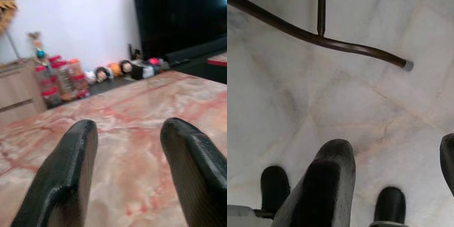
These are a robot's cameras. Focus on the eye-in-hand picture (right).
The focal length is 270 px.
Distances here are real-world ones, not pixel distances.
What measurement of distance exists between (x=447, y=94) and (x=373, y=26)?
0.27 m

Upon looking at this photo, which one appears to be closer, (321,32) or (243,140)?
(321,32)

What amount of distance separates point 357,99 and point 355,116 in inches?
1.74

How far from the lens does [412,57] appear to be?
0.69m

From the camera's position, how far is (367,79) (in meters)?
0.70

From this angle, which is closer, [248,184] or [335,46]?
[335,46]

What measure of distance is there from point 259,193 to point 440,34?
62.7cm

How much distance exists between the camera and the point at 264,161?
2.394 ft

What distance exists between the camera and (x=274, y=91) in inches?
29.88

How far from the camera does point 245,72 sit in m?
0.79

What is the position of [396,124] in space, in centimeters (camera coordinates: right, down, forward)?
(14.1, 2.8, 66.8)

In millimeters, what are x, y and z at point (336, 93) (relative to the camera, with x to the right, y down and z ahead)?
(-9, -52, 717)

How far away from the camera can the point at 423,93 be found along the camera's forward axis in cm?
66.5

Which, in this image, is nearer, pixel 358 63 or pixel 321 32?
pixel 321 32

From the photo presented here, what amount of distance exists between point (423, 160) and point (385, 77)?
0.764 feet

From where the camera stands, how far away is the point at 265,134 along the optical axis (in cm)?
74.3

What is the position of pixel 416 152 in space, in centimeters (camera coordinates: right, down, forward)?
(18.6, 9.7, 64.4)

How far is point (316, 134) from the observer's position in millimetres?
710

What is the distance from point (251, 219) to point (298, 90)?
361 millimetres

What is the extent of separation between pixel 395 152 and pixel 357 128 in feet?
0.38

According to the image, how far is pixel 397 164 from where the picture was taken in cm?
65.0
